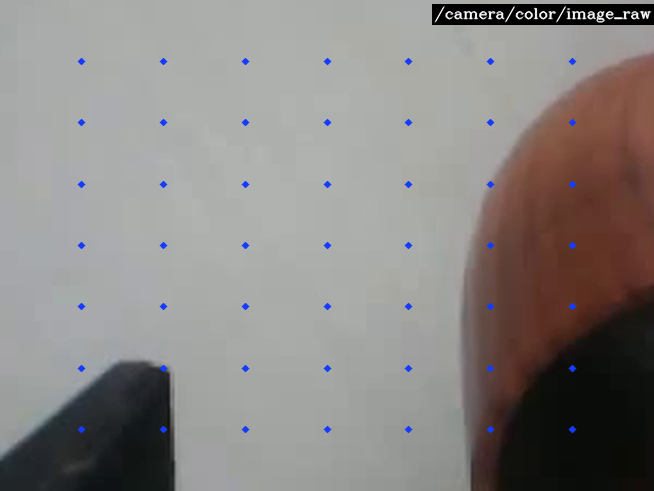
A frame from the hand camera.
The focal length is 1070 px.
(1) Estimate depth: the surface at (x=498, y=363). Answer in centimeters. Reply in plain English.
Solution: The camera sees the surface at (x=498, y=363) at a depth of 12.2 centimeters.
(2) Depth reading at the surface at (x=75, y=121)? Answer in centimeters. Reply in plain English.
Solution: The surface at (x=75, y=121) is at a depth of 20.6 centimeters.
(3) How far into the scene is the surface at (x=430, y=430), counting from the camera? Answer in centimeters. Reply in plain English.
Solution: The camera sees the surface at (x=430, y=430) at a depth of 22.4 centimeters.
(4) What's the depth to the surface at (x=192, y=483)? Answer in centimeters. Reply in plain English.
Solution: Looking through the camera, the surface at (x=192, y=483) is about 24.3 centimeters away.
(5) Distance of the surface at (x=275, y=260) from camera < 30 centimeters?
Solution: yes
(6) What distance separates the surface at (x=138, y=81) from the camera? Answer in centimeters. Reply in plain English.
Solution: Relative to the camera, the surface at (x=138, y=81) sits at a depth of 19.9 centimeters.
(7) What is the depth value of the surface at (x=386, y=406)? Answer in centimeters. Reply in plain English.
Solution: Looking through the camera, the surface at (x=386, y=406) is about 22.3 centimeters away.
